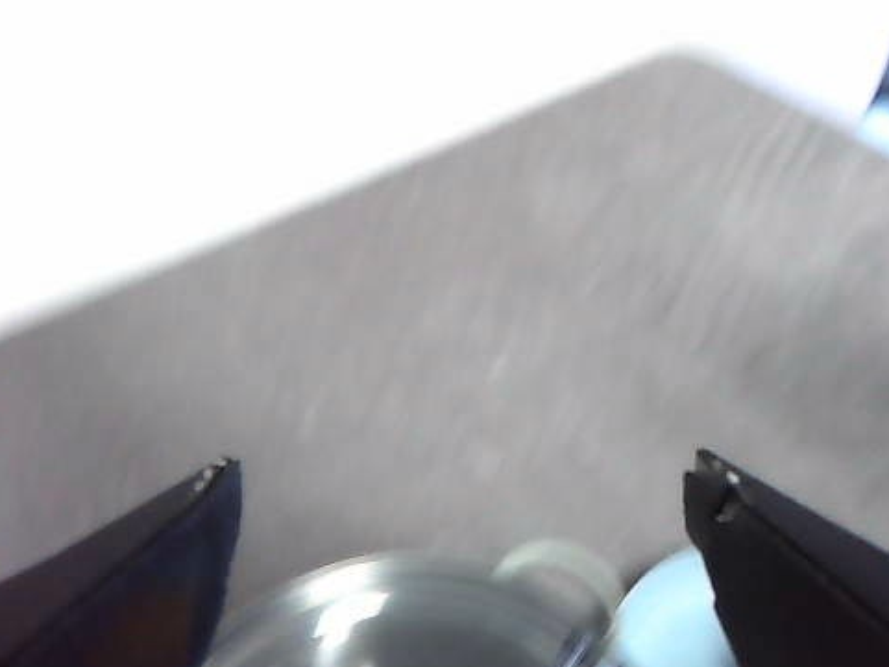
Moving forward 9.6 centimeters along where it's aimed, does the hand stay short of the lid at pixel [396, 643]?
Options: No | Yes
Yes

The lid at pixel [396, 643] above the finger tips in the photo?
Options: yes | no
no

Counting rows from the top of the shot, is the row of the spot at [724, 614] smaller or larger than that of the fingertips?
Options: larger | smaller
larger

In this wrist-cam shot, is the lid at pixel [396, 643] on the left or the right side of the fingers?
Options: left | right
left

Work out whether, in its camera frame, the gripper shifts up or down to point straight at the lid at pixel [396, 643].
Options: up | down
down

